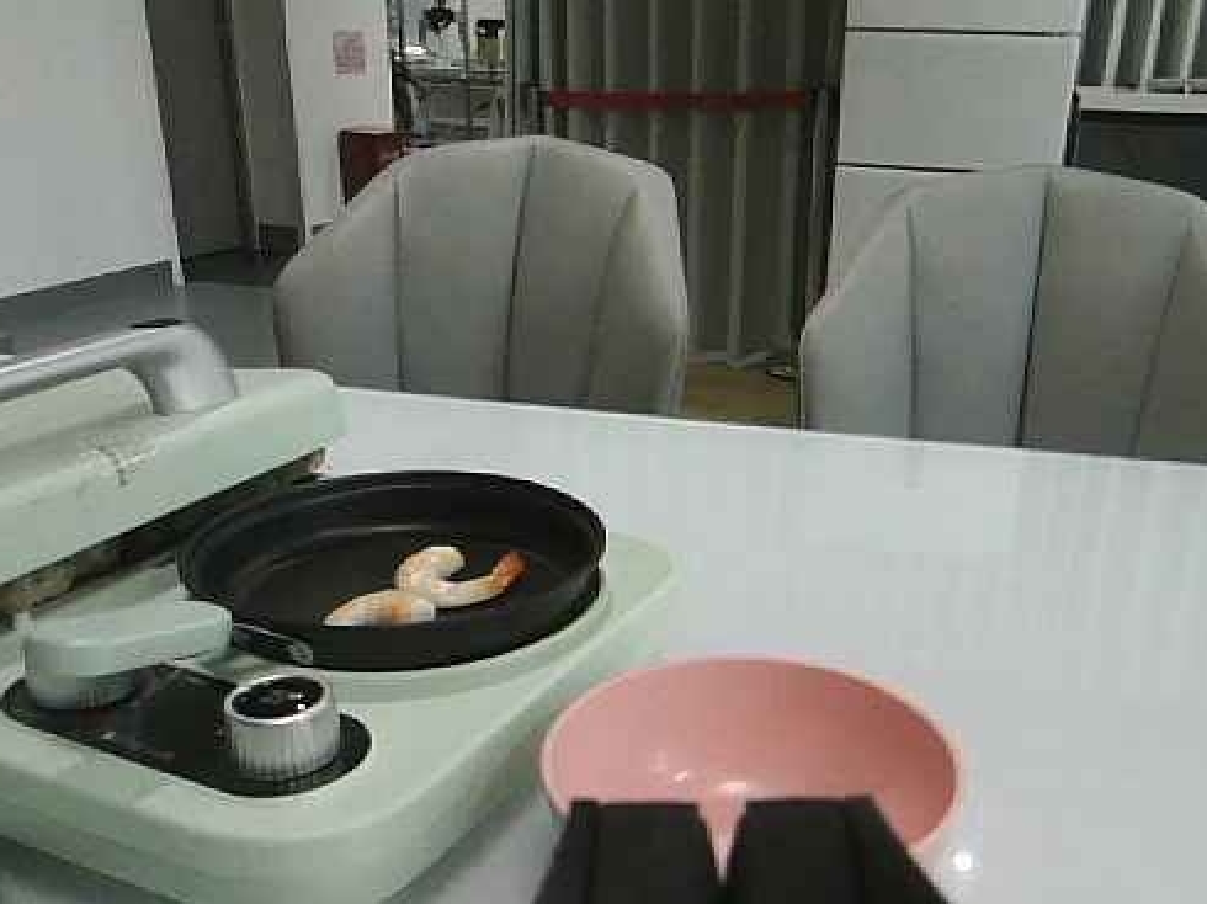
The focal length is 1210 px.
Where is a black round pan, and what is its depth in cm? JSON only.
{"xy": [390, 562], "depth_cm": 51.9}
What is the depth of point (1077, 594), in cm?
64.7
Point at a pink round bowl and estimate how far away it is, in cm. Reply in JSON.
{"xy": [757, 752], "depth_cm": 41.9}
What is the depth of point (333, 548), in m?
0.531
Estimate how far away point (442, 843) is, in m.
0.375
